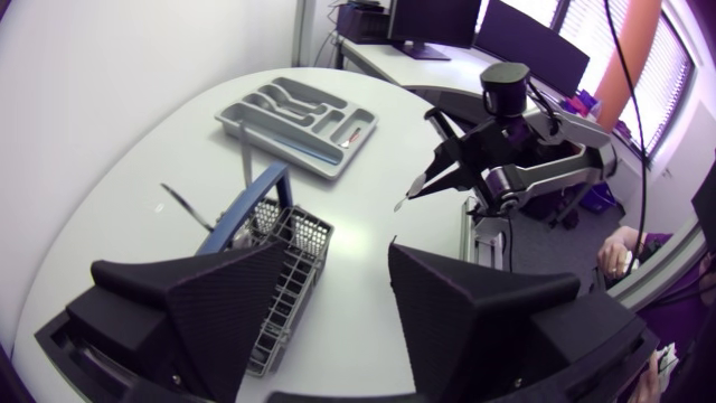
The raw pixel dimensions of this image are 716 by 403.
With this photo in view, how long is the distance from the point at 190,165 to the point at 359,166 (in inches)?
16.11

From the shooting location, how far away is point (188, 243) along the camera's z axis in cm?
39.7

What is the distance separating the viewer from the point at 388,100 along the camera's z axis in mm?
843

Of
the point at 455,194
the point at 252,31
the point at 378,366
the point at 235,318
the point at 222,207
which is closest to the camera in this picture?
the point at 235,318

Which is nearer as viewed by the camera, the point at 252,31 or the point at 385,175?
the point at 385,175

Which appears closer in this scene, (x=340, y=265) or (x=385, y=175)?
(x=340, y=265)

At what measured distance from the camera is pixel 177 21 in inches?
20.35

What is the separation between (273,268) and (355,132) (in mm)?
603

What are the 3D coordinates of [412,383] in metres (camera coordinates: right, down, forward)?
(0.101, 0.312, 0.294)

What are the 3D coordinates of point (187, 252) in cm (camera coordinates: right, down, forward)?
(-29.3, 12.8, 38.5)

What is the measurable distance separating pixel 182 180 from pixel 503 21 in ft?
6.060

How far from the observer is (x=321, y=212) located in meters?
0.494

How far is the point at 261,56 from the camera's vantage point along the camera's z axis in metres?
1.019

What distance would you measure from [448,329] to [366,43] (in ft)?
4.828

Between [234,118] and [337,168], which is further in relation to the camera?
[234,118]

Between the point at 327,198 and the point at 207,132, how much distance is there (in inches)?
15.25

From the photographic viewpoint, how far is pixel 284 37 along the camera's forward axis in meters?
1.121

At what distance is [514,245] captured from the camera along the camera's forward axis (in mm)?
1359

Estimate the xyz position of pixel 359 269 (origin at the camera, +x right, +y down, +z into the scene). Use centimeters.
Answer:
(2.1, 15.1, 42.4)

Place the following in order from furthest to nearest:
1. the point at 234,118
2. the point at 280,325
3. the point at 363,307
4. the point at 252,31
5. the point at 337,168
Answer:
the point at 252,31
the point at 234,118
the point at 337,168
the point at 363,307
the point at 280,325

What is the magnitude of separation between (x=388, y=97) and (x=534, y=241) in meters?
1.473

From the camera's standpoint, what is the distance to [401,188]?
0.568m

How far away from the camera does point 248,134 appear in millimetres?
549
